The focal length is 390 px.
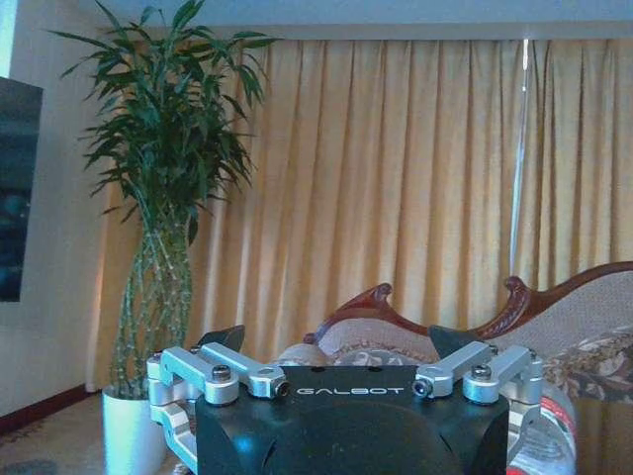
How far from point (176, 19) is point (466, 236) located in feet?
5.849

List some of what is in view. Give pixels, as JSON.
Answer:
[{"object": "bottle", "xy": [545, 435]}]

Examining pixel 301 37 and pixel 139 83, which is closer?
pixel 139 83

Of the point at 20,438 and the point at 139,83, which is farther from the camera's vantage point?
the point at 20,438

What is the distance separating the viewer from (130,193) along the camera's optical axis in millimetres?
1757

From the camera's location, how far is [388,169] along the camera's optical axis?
7.430ft

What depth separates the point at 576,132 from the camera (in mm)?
2157

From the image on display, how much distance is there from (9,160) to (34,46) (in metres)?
0.712

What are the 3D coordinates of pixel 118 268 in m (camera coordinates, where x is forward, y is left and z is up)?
(2.469, 1.285, -0.167)

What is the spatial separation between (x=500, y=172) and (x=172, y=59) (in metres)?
1.774

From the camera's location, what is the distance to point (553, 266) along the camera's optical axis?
2125mm

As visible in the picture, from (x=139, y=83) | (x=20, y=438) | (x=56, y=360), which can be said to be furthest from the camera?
(x=56, y=360)

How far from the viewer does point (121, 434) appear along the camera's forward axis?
1580 millimetres

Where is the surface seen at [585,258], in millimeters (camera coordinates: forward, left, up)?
(2117, -1459, -89)

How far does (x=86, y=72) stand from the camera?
223.5 cm

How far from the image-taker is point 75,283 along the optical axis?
7.441 ft

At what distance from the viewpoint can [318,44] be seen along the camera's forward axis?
2368mm

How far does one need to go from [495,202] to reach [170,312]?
1794 millimetres
